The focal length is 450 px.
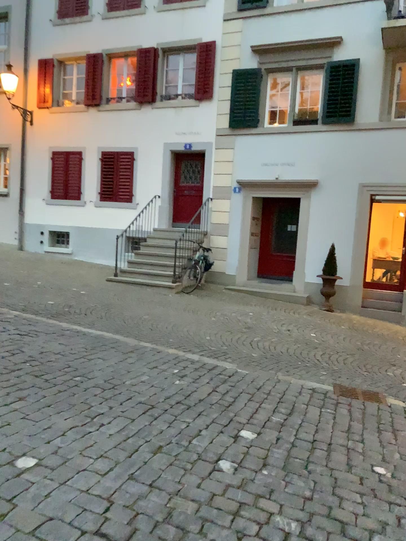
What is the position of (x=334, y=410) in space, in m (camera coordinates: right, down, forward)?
(1.24, 1.37, 4.22)

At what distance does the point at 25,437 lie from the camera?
9.16 ft

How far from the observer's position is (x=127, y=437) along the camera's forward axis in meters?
3.00

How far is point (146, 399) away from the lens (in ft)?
12.4

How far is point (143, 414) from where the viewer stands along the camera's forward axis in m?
3.46

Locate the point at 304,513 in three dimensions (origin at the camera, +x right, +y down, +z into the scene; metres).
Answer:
(0.55, 1.34, 2.40)

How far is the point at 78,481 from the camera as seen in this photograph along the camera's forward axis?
7.79 ft

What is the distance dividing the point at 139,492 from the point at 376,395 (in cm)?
325

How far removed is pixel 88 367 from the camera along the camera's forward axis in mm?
4391

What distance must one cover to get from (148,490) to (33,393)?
1.55 metres

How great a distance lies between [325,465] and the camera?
3.01 m

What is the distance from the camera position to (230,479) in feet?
8.63

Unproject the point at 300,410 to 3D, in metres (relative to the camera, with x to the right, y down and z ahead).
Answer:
(0.89, 1.33, 4.09)

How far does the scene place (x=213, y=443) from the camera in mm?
3100
